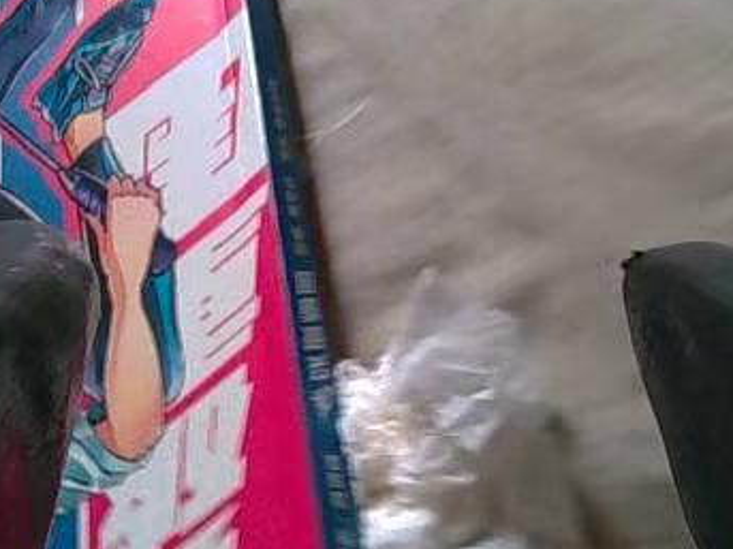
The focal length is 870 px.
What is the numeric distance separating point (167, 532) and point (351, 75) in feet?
0.351

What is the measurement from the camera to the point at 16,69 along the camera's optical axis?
0.215 metres

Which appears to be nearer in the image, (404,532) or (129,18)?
(404,532)

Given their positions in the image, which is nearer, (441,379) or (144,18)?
(441,379)

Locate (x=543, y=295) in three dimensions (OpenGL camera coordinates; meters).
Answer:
(0.034, -0.004, -0.167)

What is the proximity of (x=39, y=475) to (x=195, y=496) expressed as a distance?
0.085 metres

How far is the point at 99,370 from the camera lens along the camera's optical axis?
177 millimetres

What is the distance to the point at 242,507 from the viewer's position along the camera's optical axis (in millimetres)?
156

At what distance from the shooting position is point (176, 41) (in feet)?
0.662

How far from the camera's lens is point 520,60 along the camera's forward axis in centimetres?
18.9

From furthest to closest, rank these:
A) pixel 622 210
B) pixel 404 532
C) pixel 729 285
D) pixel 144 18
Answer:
pixel 144 18, pixel 622 210, pixel 404 532, pixel 729 285

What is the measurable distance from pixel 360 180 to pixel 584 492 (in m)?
0.079

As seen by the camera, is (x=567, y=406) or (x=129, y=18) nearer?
(x=567, y=406)

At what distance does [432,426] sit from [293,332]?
0.105ft

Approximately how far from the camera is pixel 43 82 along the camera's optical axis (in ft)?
0.691

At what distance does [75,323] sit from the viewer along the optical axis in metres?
0.088

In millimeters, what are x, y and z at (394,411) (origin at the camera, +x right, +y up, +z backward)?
(5, -25, -156)

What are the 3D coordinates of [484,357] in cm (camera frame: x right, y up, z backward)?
(2.1, -1.5, -15.7)

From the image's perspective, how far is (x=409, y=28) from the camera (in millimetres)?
200

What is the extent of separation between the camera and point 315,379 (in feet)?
0.528

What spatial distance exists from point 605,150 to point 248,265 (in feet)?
0.251

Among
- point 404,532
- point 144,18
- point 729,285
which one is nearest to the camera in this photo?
point 729,285

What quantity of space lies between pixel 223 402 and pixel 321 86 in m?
0.078
